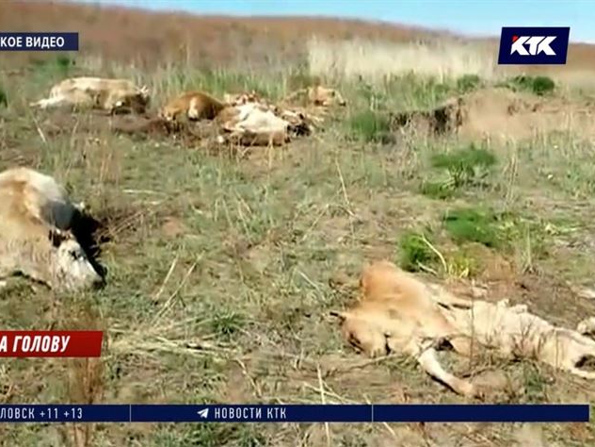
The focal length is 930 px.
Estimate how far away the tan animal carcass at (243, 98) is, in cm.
842.2
